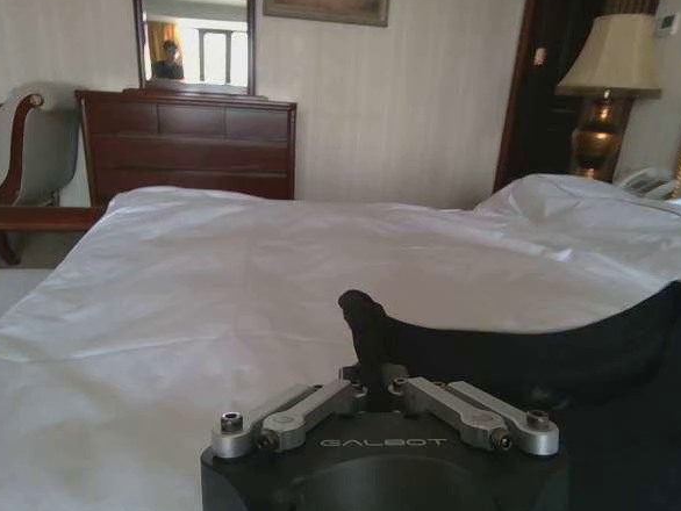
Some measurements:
Input: Using depth, how far is the spot at pixel <403, 224> from the spot at pixel <163, 496>, in m? Round it.
Output: 0.9 meters
Input: How far is the spot at pixel <510, 110> from where the picture was taken, in m? Round it.
Output: 3.3 meters
Input: Need to know if the spot at pixel <163, 496> is further from the camera than the spot at pixel <515, 28>.
Output: no
Input: What margin of depth does the spot at pixel <386, 47> have over the spot at pixel <301, 328>, in m? Round it.
Output: 2.5 meters
Input: Is the spot at pixel <403, 224> further back in the scene than the spot at pixel <229, 67>?
Output: no
Input: In three-dimensional space, how far apart are the spot at pixel <301, 328> and the spot at pixel <386, 47>, in m? Round it.
Output: 2.9 meters
